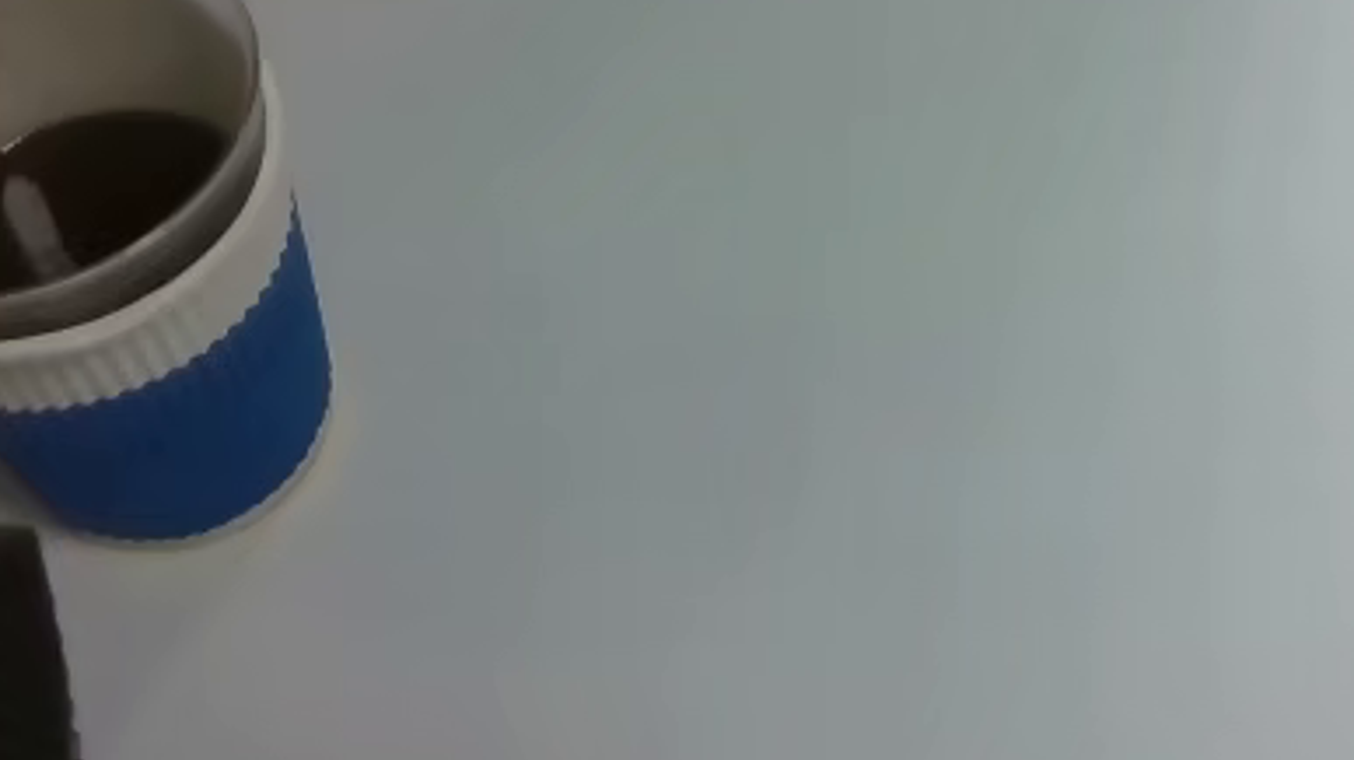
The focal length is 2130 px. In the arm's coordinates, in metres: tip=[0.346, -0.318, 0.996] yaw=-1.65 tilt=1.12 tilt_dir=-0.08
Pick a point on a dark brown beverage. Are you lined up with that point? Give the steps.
Dark brown beverage: pixel (99, 180)
Where the gripper would land, going straight down: below the image
Offset right in the image ~ -0.122 m
Offset up in the image ~ 0.168 m
Image right, in the arm's axes = (cos(yaw), sin(yaw)) = (cos(-1.65), sin(-1.65)) = (-0.079, -0.997)
Image up, in the arm's axes = (-sin(yaw), cos(yaw)) = (0.997, -0.079)
Move = offset right * image right + offset up * image up = -0.122 * (-0.079, -0.997) + 0.168 * (0.997, -0.079) = (0.177, 0.108) m
New position = tip + move = (0.346, -0.318) + (0.177, 0.108) = (0.523, -0.210) m
Length of the move = sqrt(0.177**2 + 0.108**2) = 0.207 m
Lined up (within 0.02 m)? 0.207 >= 0.02, so no
